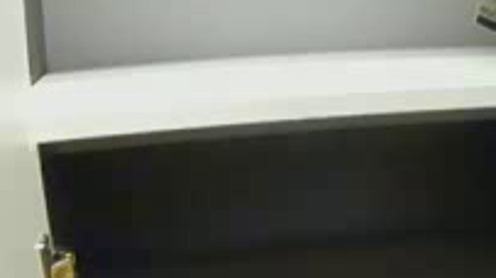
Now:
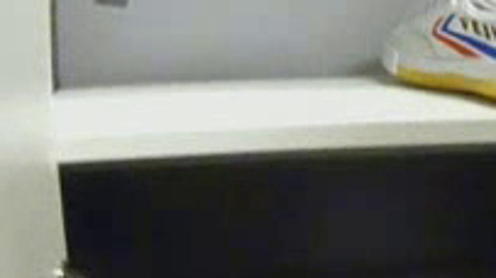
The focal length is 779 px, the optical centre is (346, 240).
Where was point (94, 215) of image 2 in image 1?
[76, 193]
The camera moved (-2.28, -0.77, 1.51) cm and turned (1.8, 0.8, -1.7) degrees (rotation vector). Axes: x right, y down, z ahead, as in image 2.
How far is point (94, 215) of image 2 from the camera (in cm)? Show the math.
Match in image 1: (76, 193)
Lens distortion: too large to triangulate
Depth by eye ≈ 62.3 cm
